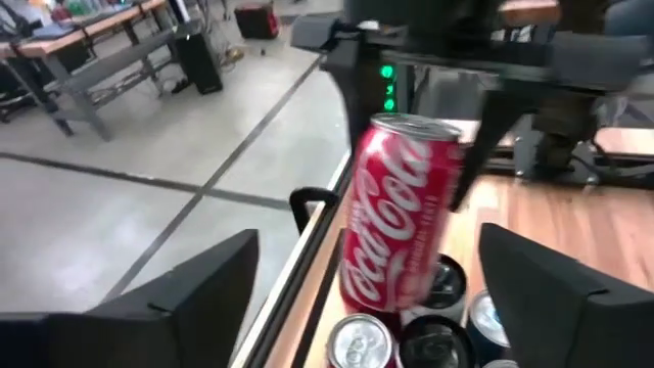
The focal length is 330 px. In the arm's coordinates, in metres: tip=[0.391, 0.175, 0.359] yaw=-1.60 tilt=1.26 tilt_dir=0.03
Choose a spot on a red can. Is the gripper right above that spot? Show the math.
Red can: pixel (396, 225)
Going straight down, the gripper lands: below the image
Offset right in the image ≈ 0.019 m
Offset up in the image ≈ 0.069 m
Image right, in the arm's axes = (cos(yaw), sin(yaw)) = (cos(-1.60), sin(-1.60)) = (-0.029, -1.000)
Image up, in the arm's axes = (-sin(yaw), cos(yaw)) = (1.000, -0.029)
Move = offset right × image right + offset up × image up = 0.019 × (-0.029, -1.000) + 0.069 × (1.000, -0.029) = (0.068, -0.021) m
Goal = tip + move = (0.391, 0.175) + (0.068, -0.021) = (0.459, 0.154) m
Length of the move = √(0.068² + (-0.021)²) = 0.071 m
Lined up (within 0.02 m)? 0.071 ≥ 0.02, so no
